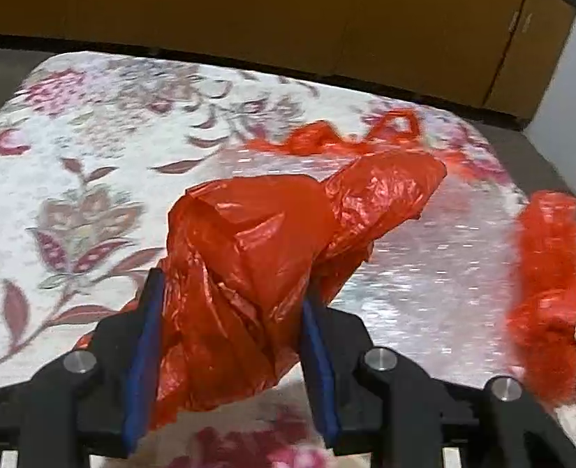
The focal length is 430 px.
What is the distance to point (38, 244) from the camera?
0.750 ft

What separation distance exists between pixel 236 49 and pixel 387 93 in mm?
709

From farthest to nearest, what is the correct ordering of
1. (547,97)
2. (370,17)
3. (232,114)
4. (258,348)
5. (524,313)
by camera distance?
(547,97) > (370,17) > (232,114) > (524,313) > (258,348)

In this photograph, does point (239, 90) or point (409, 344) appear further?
point (239, 90)

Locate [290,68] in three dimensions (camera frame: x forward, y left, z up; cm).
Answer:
(167.4, -1.9, 67.4)

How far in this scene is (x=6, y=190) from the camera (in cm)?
24.9

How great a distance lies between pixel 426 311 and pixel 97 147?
26.8 centimetres

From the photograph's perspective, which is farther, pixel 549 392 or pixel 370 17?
pixel 370 17

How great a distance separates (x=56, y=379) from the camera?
0.067 metres

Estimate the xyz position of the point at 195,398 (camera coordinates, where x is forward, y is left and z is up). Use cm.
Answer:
(10.6, 2.3, -4.4)

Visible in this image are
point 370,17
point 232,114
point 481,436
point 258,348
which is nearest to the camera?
point 481,436

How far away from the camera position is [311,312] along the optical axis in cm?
10.0

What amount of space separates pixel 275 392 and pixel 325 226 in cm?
12.4

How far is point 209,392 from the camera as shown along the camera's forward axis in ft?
0.348

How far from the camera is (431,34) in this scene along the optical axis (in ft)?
5.234

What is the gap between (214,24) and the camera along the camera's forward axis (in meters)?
1.470

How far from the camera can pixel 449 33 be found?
1597 millimetres

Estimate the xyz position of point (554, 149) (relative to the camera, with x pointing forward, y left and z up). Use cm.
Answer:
(181.8, -134.6, 36.7)

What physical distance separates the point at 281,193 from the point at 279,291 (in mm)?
27

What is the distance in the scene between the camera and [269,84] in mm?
454

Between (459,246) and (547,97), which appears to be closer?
(459,246)

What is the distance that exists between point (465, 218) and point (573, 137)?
196.0 centimetres
